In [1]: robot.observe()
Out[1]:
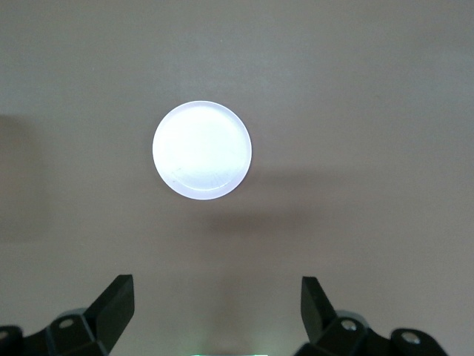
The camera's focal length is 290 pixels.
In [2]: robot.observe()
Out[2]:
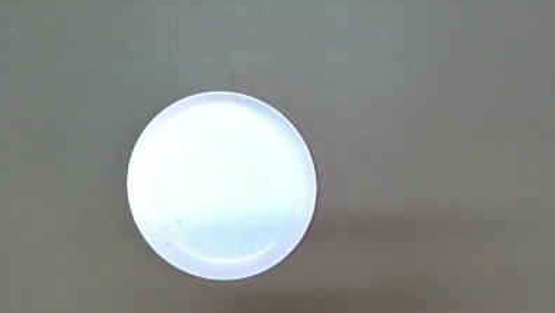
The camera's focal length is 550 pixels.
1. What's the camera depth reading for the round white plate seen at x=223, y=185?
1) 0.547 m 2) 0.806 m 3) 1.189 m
1
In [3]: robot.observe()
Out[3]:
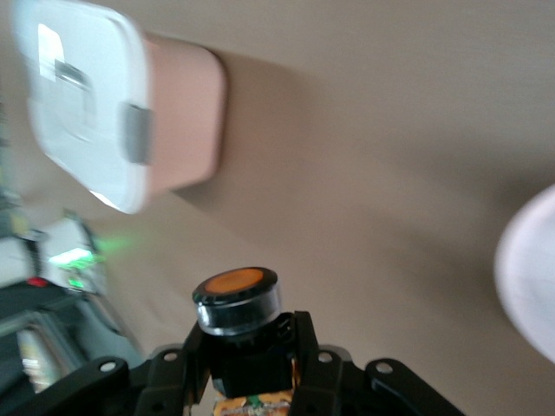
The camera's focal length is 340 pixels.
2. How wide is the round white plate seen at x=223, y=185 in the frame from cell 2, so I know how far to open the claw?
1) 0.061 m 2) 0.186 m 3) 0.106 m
2
